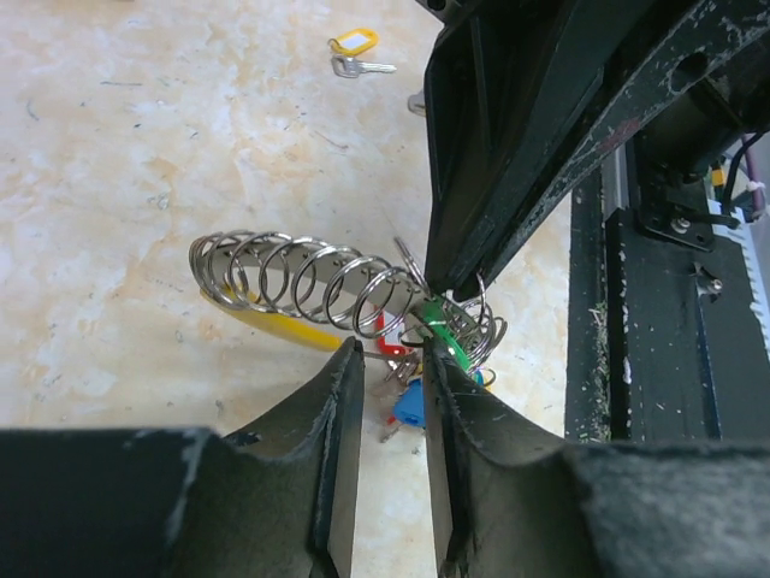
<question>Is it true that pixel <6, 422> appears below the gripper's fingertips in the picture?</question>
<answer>Yep.</answer>
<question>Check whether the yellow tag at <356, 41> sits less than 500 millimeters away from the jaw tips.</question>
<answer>Yep.</answer>
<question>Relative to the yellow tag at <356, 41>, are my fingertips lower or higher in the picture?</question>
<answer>Lower.</answer>
